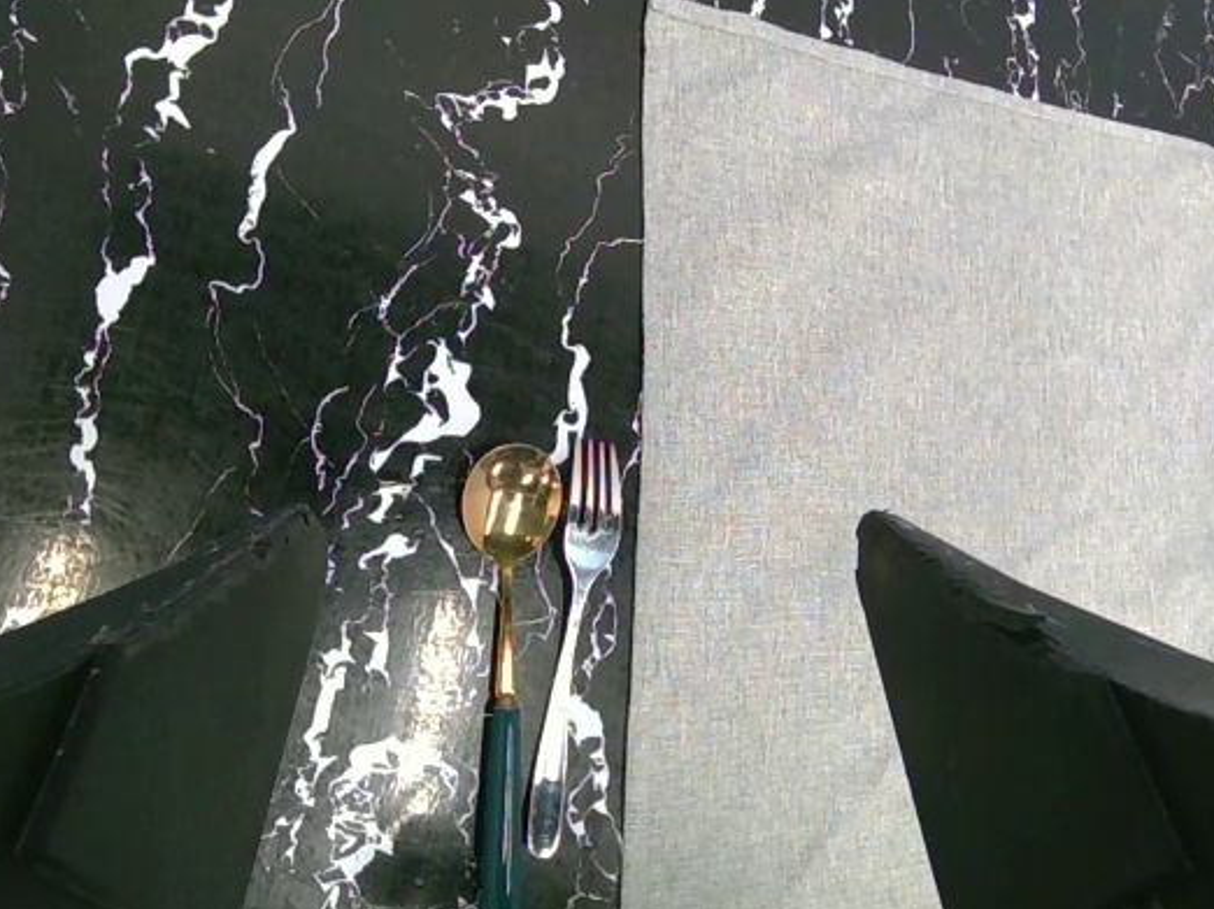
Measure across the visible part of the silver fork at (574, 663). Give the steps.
Physical size: about 16.5 cm
Edge pixels: (551, 853), (603, 443)
Size in the image = sqrt((603 - 551)^2 + (853 - 443)^2) = 413 px
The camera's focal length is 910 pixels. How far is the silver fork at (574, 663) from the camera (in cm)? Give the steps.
Depth = focal length * physical size / size in the image = 910 * 16.5 / 413 = 36.4 cm
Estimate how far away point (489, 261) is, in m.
0.378
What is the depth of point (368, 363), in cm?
35.4
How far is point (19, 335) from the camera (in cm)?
30.8
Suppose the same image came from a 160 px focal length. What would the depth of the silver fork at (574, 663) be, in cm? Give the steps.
Depth = focal length * physical size / size in the image = 160 * 16.5 / 413 = 6.4 cm
